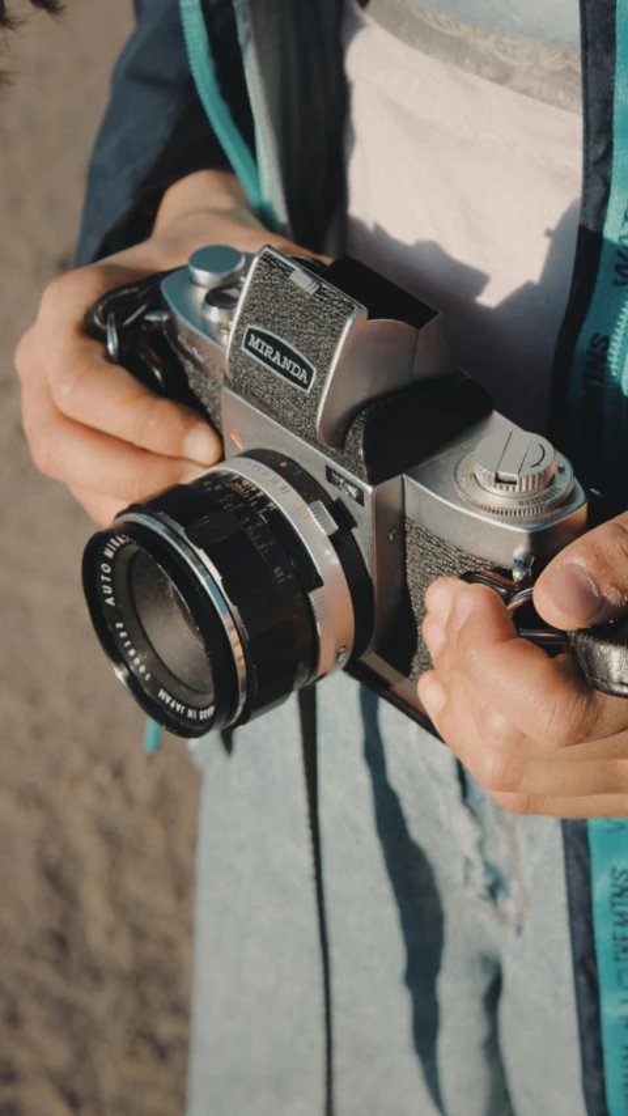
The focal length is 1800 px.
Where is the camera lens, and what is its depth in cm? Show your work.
Pixel: (228, 594)
Edge pixels: (107, 654), (351, 531)
Size in the image = √((351 − 107)² + (654 − 531)²) = 273 px
True size ≈ 6.9 cm
Distance = focal length × true size / size in the image = 1800 × 6.9 / 273 = 45.5 cm
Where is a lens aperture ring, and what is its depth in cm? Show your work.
Pixel: (318, 551)
Edge pixels: (253, 454), (349, 656)
Size in the image = √((349 − 253)² + (656 − 454)²) = 224 px
True size ≈ 5.7 cm
Distance = focal length × true size / size in the image = 1800 × 5.7 / 224 = 45.8 cm
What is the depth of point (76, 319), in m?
0.496
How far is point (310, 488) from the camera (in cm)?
46.1
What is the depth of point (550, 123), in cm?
41.3
